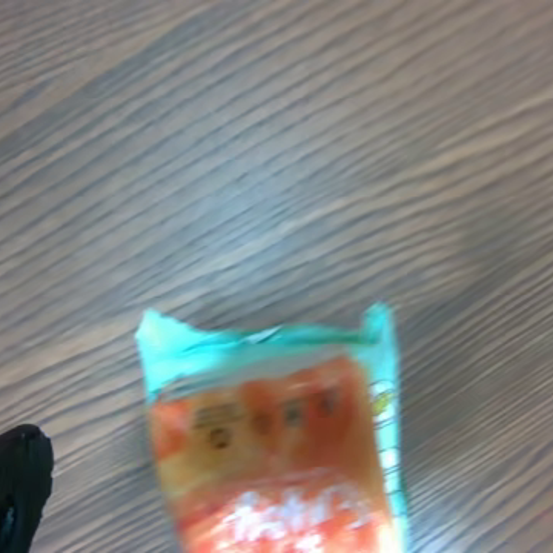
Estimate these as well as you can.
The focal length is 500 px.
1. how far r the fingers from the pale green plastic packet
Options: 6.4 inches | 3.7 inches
6.4 inches
